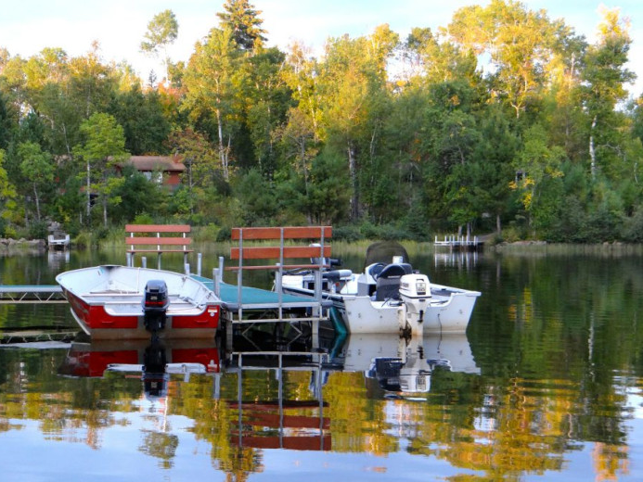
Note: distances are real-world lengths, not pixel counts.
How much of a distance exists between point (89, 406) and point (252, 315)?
854 centimetres

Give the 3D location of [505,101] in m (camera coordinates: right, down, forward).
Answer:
(14.20, -10.80, 72.99)

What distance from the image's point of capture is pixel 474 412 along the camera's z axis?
11.8m

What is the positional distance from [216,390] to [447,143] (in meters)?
55.2

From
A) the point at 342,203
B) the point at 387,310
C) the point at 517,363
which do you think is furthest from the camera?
the point at 342,203

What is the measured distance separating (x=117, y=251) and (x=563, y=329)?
3648 cm

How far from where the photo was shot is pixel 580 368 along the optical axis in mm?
15436

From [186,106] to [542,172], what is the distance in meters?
28.6

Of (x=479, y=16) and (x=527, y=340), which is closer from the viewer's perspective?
(x=527, y=340)

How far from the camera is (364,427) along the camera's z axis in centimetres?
1102

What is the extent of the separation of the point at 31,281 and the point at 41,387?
18.3 m

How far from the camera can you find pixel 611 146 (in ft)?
234

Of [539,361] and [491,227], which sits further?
[491,227]

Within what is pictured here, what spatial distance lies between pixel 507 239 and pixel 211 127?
87.1 feet

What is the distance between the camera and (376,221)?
71181 mm

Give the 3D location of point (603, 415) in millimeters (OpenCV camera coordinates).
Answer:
(3518, 2182, 11794)

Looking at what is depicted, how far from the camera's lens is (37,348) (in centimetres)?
1730

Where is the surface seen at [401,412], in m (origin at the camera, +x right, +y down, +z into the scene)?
(1.00, 2.15, 11.86)

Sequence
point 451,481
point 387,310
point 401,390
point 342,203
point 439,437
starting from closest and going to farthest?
point 451,481, point 439,437, point 401,390, point 387,310, point 342,203

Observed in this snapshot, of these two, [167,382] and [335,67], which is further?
[335,67]

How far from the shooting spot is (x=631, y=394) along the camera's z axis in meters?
13.3

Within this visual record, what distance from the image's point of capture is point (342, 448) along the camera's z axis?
10.2 meters

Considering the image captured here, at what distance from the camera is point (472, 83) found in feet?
239
